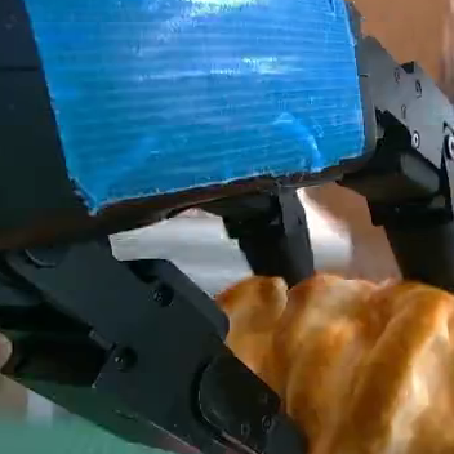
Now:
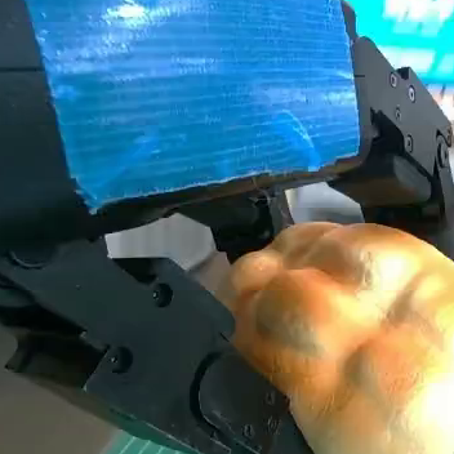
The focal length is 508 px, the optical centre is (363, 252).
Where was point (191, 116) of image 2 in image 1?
on the gripper
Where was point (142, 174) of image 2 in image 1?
on the gripper
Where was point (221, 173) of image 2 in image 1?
on the gripper
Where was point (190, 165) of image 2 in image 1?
on the gripper
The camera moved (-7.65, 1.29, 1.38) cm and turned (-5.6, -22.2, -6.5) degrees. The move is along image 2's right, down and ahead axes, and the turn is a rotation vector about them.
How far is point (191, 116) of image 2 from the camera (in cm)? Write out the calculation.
In image 1: it moves with the camera, so can't triangulate
Depth by eye ≈ 6.4 cm
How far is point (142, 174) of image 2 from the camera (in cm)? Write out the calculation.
In image 1: it moves with the camera, so can't triangulate
Depth by eye ≈ 6.0 cm
